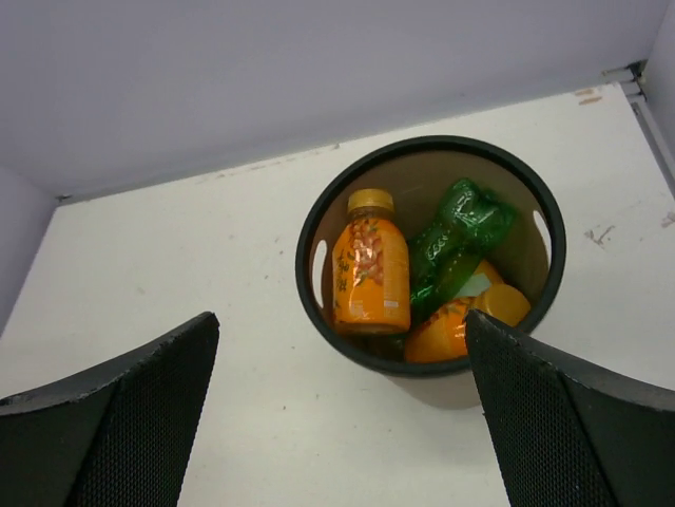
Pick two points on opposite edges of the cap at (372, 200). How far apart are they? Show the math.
Actual size ≈ 3.8 cm
Edge pixels: (348, 200), (392, 200)
Size in pixels = 392 − 348 = 44 px
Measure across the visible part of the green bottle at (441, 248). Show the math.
Actual size ≈ 5.2 cm
Edge pixels: (421, 233), (472, 272)
Size in pixels = √((472 − 421)² + (272 − 233)²) = 64 px
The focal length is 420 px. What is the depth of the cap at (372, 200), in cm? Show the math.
Depth = focal length × actual size ÷ size in pixels = 420 × 3.8 ÷ 44 = 36.3 cm
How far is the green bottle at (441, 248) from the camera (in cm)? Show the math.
Depth = focal length × actual size ÷ size in pixels = 420 × 5.2 ÷ 64 = 34.1 cm
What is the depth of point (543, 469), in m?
0.094
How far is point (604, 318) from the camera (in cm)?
46.8
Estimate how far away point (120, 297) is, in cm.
71.5
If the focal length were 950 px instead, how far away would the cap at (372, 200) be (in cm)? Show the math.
Depth = focal length × actual size ÷ size in pixels = 950 × 3.8 ÷ 44 = 82.0 cm
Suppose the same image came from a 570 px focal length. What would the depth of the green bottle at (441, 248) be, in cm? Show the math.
Depth = focal length × actual size ÷ size in pixels = 570 × 5.2 ÷ 64 = 46.3 cm
